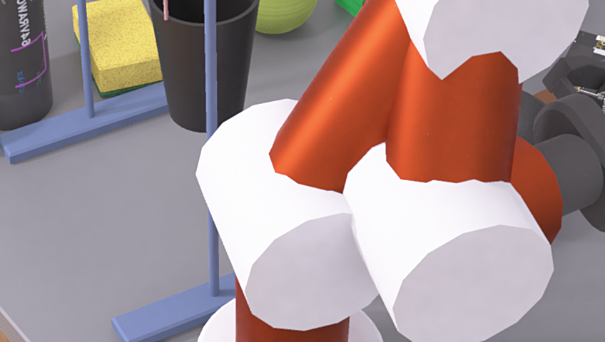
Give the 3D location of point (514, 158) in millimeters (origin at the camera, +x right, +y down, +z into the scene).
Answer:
(134, -8, 1064)

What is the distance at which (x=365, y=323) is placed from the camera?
4.082 feet

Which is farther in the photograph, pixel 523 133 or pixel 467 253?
pixel 523 133

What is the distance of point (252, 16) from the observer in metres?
1.205

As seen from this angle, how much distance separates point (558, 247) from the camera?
1.356m

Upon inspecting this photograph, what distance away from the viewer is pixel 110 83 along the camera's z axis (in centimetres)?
146.6

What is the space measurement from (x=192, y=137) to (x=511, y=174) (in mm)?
449

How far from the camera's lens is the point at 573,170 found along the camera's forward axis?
1.099 metres

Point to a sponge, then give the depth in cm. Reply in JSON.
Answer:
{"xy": [120, 46], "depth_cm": 147.4}

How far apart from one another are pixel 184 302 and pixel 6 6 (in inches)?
11.17

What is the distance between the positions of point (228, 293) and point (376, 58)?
0.327m

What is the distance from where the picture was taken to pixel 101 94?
4.831ft

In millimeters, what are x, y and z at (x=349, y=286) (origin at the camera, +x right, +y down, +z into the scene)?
(31, 75, 1105)

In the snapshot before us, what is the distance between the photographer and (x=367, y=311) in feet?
4.266

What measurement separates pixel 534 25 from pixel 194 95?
32.3cm

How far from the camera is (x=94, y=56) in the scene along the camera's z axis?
1465mm

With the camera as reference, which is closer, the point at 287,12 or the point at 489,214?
the point at 489,214

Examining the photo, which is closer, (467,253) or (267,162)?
(467,253)
